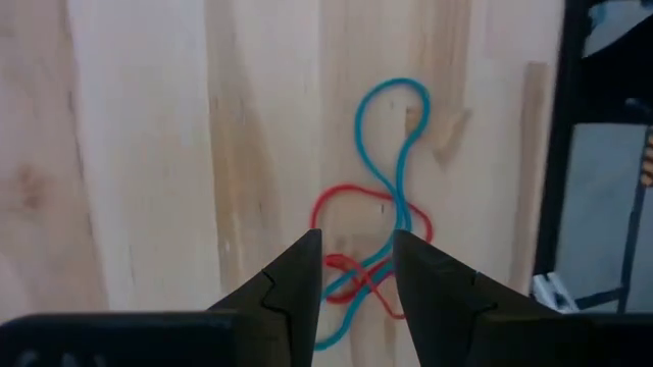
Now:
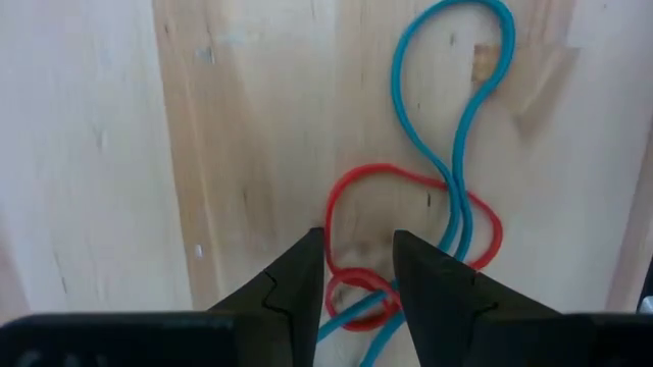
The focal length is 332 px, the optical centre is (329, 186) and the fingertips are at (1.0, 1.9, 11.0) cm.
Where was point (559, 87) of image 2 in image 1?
[461, 132]
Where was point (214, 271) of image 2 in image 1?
[238, 260]
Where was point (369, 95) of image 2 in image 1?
[342, 139]
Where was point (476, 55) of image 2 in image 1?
[408, 114]
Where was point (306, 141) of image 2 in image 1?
[302, 169]
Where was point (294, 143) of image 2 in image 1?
[294, 170]
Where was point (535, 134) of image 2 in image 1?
[448, 163]
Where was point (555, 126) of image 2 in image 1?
[461, 157]
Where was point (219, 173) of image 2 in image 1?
[244, 190]
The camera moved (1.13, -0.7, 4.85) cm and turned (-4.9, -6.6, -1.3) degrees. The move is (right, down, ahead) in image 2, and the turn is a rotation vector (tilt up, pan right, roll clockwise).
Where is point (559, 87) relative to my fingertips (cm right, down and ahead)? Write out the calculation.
Match in image 1: (461, 132)
Lens distortion: small
Without the rotation = (461, 132) rotated by (4.9, 6.6, 1.3) degrees = (512, 102)
Parallax in x = 512 − 559 = -47 px
Pixels from centre = 512 − 329 = 183 px
Depth = (focal length × move right − pixels from centre × move ahead) / parallax = (332 × 1.13 − 183 × 4.85) / (-47) = (375.16 − 887.55) / (-47) = -512.39 / (-47) = 10.9 cm
Right of the camera ≈ 7.7 cm
Down from the camera ≈ -3.3 cm
Offset = (right, down, depth) − fingertips = (7.7, -3.3, 10.9) − (1.0, 1.9, 11.0) = (6.7, -5.2, -0.1) cm
Would the fingertips close on that exact spot? no
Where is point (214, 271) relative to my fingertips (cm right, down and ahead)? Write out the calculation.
Match in image 1: (238, 260)
Lens distortion: small
Without the rotation = (238, 260) rotated by (4.9, 6.6, 1.3) degrees = (278, 228)
Parallax in x = 278 − 214 = 64 px
Pixels from centre = 278 − 329 = -51 px
Depth = (focal length × move right − pixels from centre × move ahead) / parallax = (332 × 1.13 − (-51) × 4.85) / 64 = (375.16 − (-247.35)) / 64 = 622.51 / 64 = 9.7 cm
Right of the camera = (x − centre x) × depth / focal length = (214 − 329) × 9.7 / 332 = -3.4 cm
Down from the camera = (y − centre y) × depth / focal length = (271 − 186) × 9.7 / 332 = 2.5 cm
Offset = (right, down, depth) − fingertips = (-3.4, 2.5, 9.7) − (1.0, 1.9, 11.0) = (-4.4, 0.6, -1.3) cm
Would the fingertips close on that exact spot? maybe
